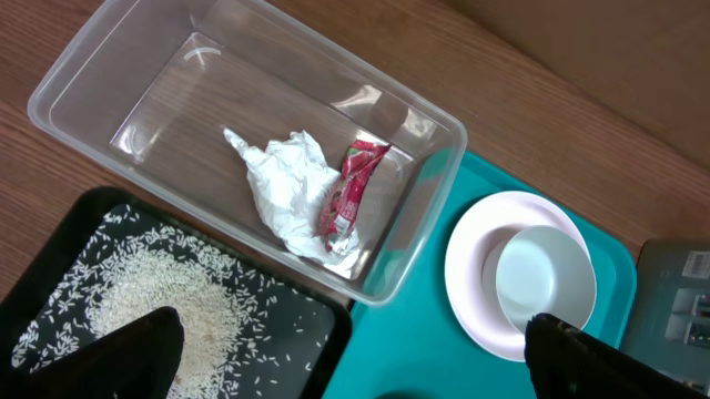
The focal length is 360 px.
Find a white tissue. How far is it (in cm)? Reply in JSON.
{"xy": [292, 177], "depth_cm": 34.6}
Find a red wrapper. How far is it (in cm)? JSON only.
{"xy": [366, 153], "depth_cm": 39.2}
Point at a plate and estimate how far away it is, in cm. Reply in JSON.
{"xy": [511, 211], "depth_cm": 42.0}
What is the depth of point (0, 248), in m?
0.32
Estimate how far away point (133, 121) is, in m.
0.36
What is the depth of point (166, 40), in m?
0.36
